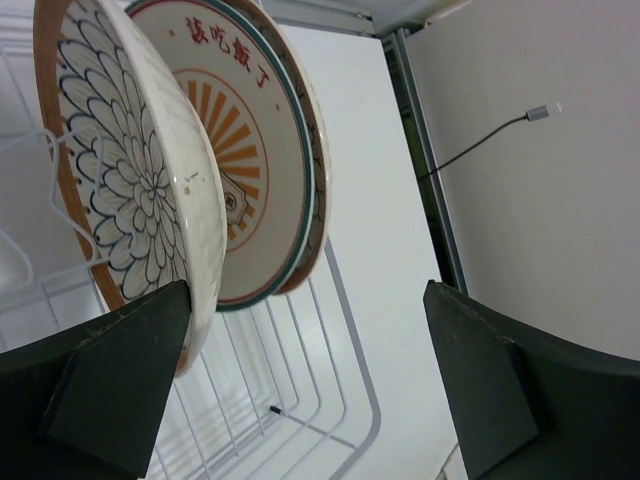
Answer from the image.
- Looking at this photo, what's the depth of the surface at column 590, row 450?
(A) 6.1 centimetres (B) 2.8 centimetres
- A
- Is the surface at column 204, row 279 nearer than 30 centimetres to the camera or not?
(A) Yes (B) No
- A
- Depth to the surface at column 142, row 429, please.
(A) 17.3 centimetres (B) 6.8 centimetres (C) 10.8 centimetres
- C
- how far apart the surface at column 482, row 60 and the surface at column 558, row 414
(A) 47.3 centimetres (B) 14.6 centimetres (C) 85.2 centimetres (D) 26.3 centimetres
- C
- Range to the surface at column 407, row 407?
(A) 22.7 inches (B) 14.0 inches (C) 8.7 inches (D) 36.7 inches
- A
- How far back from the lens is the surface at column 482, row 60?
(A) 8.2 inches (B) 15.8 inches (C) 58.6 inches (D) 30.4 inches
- D
